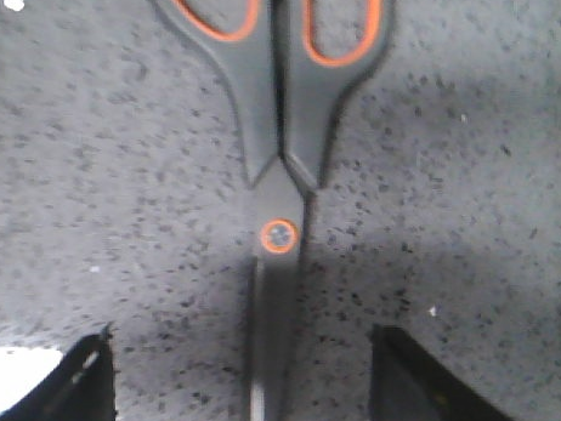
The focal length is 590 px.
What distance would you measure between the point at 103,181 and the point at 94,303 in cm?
3.5

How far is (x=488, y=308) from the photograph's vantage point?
0.179 meters

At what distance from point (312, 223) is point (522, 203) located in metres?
0.063

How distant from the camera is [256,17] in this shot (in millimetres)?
162

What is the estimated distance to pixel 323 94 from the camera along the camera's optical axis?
169mm

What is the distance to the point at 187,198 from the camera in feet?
0.553

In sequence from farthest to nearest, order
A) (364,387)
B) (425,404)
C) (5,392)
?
(5,392)
(364,387)
(425,404)

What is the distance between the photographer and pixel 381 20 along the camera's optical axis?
0.565ft

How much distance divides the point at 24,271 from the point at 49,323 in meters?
0.016

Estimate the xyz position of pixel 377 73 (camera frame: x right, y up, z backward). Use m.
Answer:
(0.028, 0.040, -0.177)

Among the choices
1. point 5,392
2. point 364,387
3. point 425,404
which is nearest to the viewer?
point 425,404

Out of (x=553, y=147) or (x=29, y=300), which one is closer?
(x=29, y=300)

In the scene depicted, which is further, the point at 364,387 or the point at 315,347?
the point at 315,347

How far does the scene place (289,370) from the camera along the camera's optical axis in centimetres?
17.1

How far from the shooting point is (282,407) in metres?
0.170

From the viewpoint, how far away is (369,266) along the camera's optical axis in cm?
17.5

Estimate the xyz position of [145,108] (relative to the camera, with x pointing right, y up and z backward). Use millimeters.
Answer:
(-39, 29, -168)

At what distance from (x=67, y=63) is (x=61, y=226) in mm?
46

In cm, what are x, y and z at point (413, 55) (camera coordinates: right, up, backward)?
(3.9, 4.6, -17.8)

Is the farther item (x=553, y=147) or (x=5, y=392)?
(x=553, y=147)

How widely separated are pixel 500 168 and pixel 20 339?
0.147 m

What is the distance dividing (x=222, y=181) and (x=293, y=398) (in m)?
0.065

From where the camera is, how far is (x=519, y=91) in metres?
0.182
